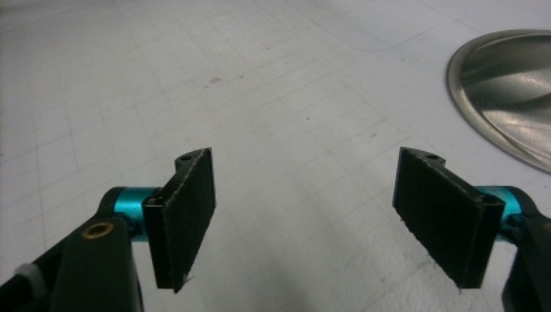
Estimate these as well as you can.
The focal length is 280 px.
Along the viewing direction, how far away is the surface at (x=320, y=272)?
136 mm
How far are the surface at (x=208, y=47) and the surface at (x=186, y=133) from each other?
100 mm
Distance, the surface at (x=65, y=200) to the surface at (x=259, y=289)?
131 mm
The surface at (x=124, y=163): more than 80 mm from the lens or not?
Yep
